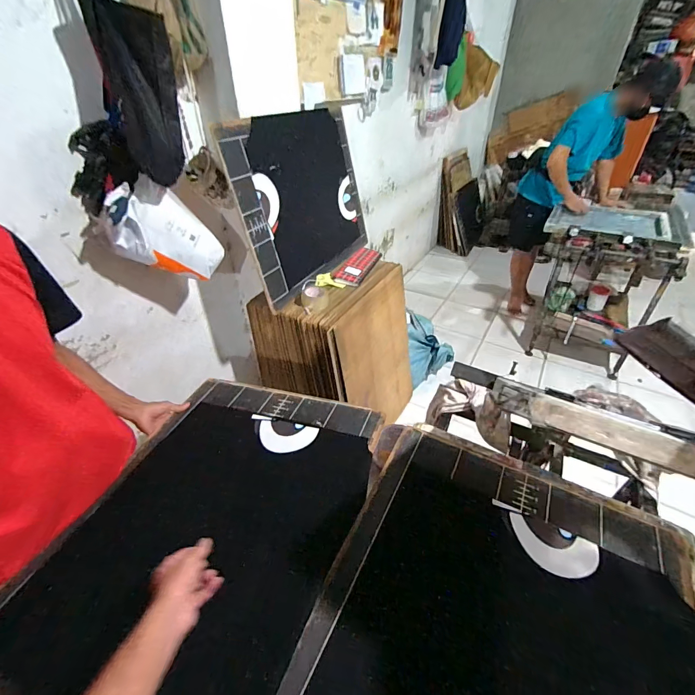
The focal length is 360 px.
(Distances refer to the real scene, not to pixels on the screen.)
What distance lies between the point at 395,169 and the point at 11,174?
2.206 metres

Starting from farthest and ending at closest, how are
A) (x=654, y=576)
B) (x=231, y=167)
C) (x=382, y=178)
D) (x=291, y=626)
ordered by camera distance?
(x=382, y=178), (x=231, y=167), (x=654, y=576), (x=291, y=626)

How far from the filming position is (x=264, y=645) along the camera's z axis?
1.849 feet

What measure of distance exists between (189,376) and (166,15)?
1.126m

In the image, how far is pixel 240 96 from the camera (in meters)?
1.081

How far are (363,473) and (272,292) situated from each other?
28.72 inches

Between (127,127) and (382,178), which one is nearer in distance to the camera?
(127,127)

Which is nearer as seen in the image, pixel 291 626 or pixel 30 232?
pixel 291 626

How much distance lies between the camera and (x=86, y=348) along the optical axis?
3.605ft

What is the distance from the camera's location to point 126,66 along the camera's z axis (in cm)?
81.5

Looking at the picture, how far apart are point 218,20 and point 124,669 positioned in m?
1.383

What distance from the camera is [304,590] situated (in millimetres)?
631

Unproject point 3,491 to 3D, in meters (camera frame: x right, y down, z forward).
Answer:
(-0.618, 0.259, 0.645)

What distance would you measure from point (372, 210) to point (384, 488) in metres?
2.063

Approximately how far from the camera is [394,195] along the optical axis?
2640 millimetres

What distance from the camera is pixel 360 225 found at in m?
1.751

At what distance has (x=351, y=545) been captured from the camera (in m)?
0.712

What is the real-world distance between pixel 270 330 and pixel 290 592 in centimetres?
96.3

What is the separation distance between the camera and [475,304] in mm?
2774

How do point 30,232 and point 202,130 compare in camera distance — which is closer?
point 30,232

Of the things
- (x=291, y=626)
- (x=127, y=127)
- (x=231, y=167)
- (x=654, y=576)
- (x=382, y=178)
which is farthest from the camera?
(x=382, y=178)

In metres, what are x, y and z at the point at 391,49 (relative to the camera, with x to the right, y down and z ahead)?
(0.242, -1.643, 1.977)

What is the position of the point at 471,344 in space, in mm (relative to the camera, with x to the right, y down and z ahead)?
(875, -24, 2529)
